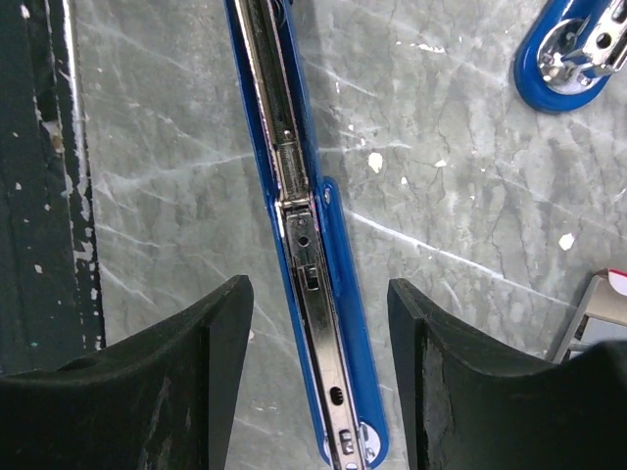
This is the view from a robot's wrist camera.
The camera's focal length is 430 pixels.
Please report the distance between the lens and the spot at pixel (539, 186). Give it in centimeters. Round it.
18 cm

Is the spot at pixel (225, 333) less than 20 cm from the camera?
yes

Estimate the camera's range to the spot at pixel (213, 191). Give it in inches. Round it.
8 in

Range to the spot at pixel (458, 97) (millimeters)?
179 mm

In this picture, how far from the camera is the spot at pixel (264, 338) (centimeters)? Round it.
21 cm

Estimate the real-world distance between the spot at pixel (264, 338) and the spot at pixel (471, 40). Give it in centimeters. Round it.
17 cm

